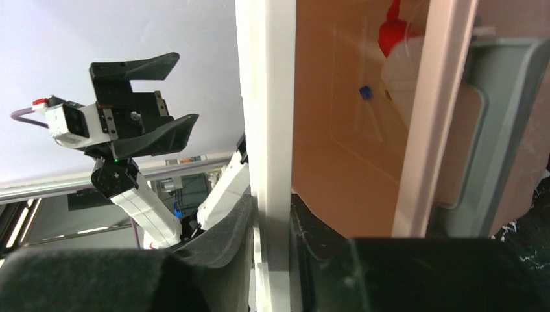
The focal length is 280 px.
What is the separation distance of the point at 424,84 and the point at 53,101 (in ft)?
1.362

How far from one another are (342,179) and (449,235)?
17.4 centimetres

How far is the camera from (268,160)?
0.101 metres

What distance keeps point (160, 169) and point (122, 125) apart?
0.467 meters

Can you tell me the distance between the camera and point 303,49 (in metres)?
0.367

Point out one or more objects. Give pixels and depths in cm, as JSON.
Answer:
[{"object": "pink translucent tub", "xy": [338, 169], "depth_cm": 34.1}]

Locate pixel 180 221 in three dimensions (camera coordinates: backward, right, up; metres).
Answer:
(-0.661, -0.223, -0.148)

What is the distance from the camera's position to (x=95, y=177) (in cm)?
47.4

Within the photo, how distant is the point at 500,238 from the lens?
240mm

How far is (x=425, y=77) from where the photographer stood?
0.116m

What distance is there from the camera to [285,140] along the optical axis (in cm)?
10.0

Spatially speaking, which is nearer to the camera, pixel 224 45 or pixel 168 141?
pixel 168 141

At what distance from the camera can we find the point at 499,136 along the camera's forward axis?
11.4 centimetres

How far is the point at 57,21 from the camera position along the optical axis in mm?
610

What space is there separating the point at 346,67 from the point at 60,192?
2.800ft

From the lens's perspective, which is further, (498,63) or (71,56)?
(71,56)

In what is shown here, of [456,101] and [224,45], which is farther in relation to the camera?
[224,45]

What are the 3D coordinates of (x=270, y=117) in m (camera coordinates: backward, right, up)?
(-0.095, -0.002, 0.014)
